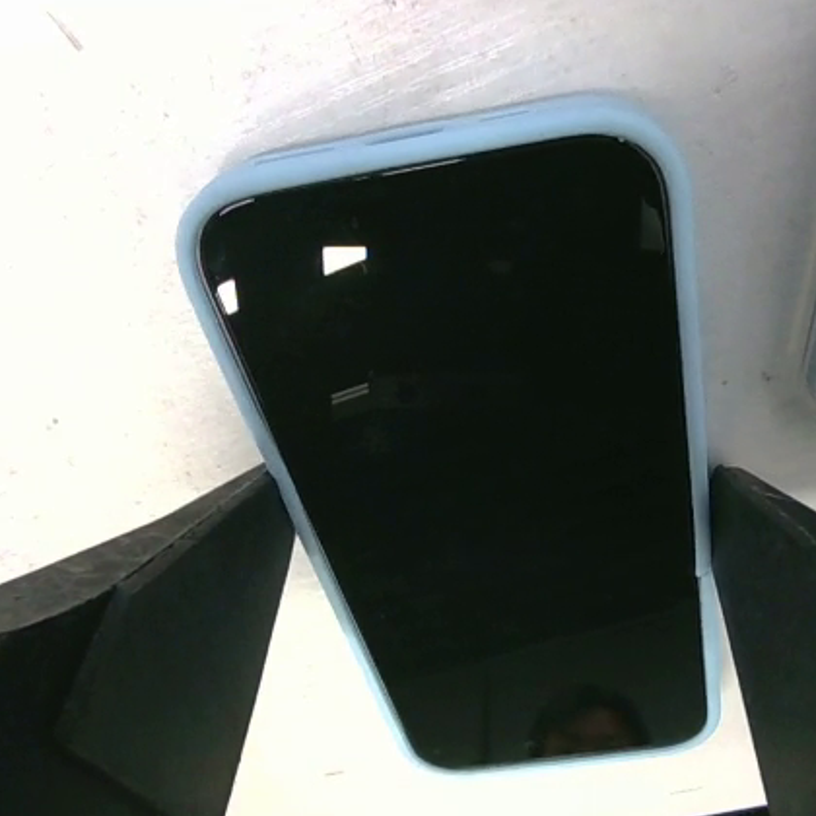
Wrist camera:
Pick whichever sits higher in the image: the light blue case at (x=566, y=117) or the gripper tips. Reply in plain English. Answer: The light blue case at (x=566, y=117) is higher in the image.
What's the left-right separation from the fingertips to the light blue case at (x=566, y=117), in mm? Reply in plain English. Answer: Best guess: 10 mm right.
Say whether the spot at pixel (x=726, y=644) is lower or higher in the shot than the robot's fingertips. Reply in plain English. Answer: In the shot, the spot at pixel (x=726, y=644) appears lower than the robot's fingertips.
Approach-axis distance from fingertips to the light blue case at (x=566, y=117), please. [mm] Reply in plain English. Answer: About 13 mm.
